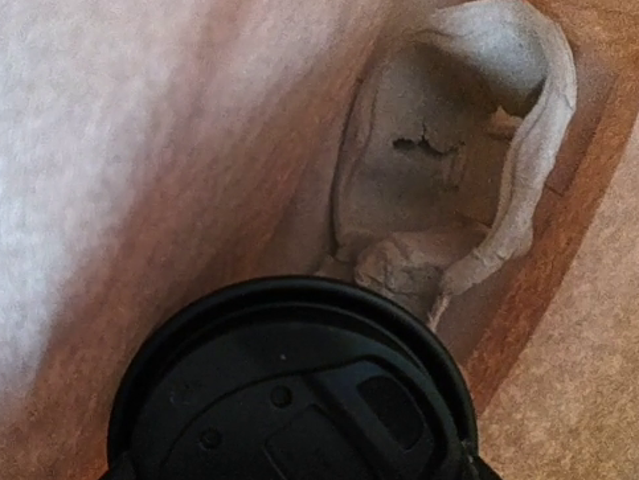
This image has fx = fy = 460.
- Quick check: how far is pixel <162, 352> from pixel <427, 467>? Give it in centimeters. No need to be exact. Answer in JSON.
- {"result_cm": 6}
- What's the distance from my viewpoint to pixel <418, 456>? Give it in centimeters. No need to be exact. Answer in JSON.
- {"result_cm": 8}
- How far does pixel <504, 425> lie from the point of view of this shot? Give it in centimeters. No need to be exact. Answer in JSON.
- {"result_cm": 14}
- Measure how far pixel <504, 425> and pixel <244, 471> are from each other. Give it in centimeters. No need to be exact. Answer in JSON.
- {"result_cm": 10}
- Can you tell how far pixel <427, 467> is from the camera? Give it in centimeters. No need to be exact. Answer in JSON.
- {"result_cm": 8}
